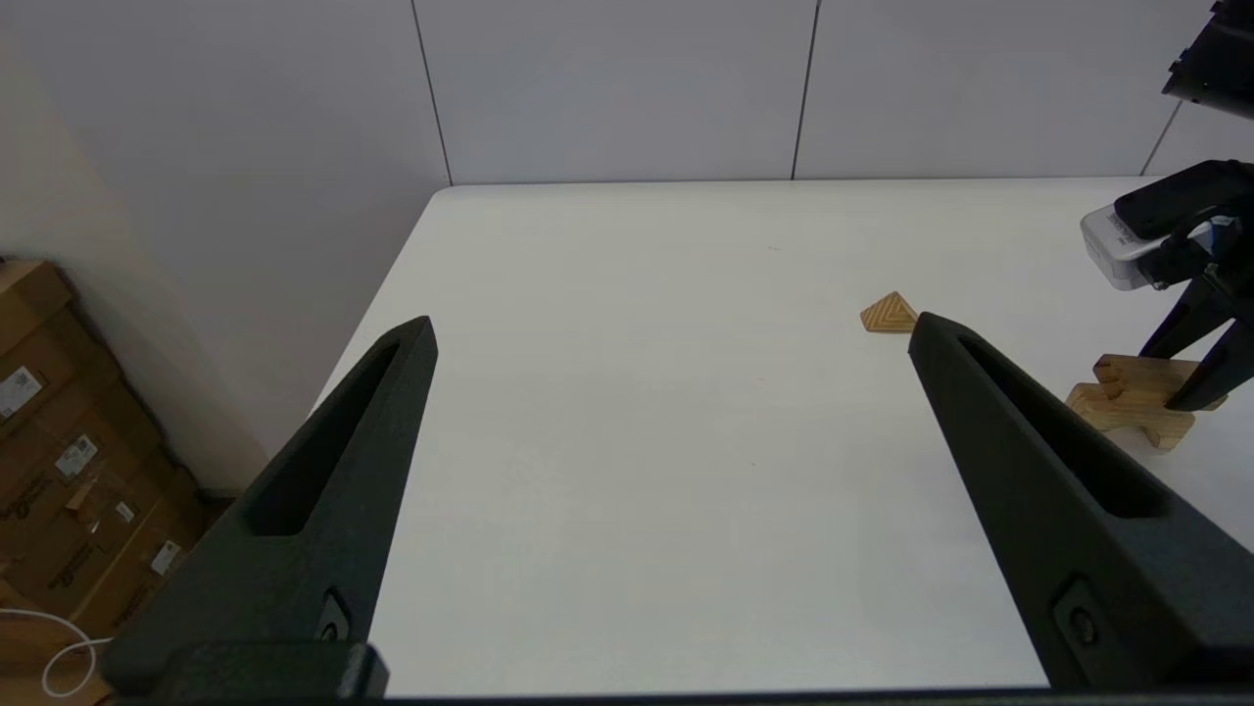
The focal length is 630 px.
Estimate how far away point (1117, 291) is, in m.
0.548
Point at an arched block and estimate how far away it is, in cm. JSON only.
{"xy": [1127, 417], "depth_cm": 39.7}
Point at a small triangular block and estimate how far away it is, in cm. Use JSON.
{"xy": [888, 314], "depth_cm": 51.2}
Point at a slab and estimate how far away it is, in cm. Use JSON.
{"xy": [1141, 373], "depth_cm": 39.0}
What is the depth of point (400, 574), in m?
0.355
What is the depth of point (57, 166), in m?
0.828
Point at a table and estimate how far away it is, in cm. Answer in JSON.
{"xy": [637, 442], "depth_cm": 42.8}
